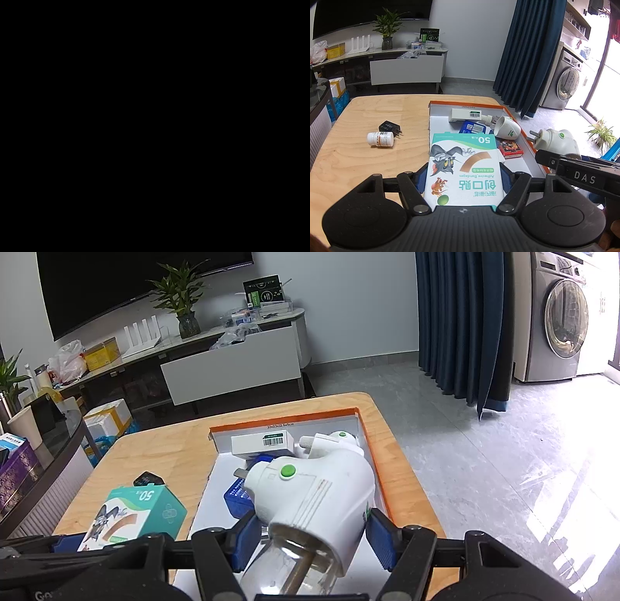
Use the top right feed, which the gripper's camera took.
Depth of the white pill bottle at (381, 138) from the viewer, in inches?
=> 10.5in
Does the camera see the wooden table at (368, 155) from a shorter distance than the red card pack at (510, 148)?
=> yes
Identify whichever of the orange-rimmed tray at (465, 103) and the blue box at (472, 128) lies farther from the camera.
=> the orange-rimmed tray
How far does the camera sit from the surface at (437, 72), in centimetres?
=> 109.5cm
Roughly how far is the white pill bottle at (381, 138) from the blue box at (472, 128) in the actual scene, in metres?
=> 0.208m
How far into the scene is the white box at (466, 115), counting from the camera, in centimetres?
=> 34.9cm
